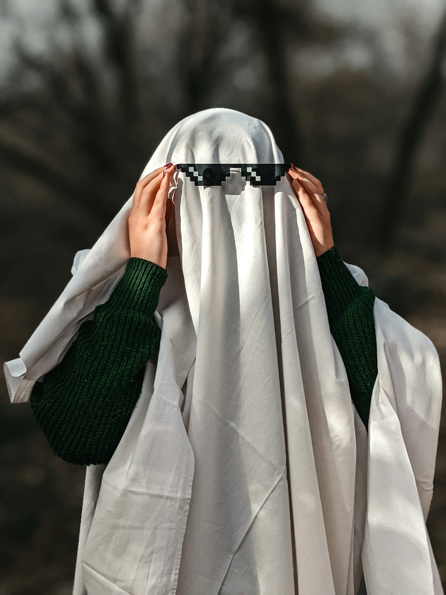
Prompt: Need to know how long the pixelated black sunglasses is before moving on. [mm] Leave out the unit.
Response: 144

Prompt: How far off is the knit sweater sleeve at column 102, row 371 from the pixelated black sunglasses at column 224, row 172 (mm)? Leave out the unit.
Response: 303

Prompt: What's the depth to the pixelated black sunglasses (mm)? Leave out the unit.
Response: 1159

